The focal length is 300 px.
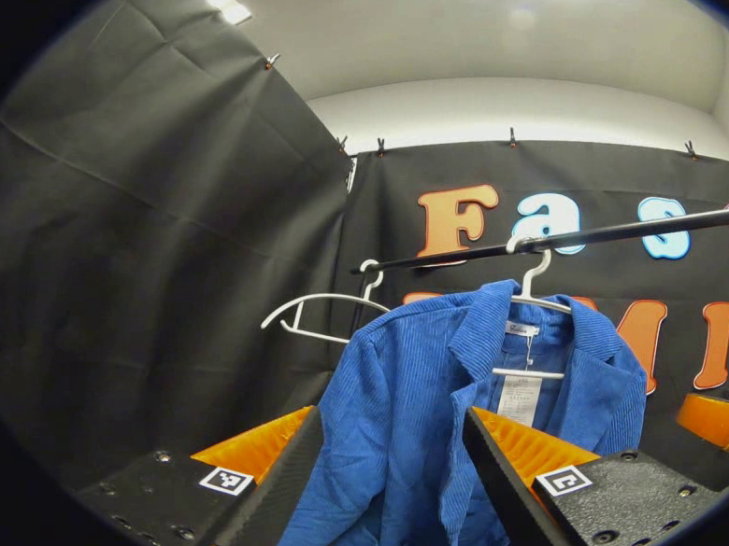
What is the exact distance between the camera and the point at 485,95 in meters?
1.640

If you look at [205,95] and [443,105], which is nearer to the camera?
[205,95]

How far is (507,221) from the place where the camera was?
82.9 centimetres

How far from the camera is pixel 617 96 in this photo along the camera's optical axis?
108.0 cm

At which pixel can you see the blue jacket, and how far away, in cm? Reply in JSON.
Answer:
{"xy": [418, 413], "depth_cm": 27.9}

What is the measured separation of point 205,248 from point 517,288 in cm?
66.6

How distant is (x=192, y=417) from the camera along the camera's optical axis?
0.571m

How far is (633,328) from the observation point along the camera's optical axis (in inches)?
20.42

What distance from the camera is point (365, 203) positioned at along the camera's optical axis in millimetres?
1171

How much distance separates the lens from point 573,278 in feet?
2.155

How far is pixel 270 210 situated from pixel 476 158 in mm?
762

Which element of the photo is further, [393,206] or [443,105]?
[443,105]

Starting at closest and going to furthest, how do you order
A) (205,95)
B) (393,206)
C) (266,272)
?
(205,95) → (266,272) → (393,206)

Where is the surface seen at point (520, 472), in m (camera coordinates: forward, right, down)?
(0.072, 0.052, 0.082)

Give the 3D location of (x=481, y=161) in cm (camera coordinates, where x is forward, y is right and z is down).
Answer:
(96.8, 42.3, -47.2)

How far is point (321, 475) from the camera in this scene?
0.873 ft

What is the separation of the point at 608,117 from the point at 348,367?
2.058 metres

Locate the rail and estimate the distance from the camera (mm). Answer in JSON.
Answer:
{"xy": [605, 232], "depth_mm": 237}

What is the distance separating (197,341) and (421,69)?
2333 millimetres
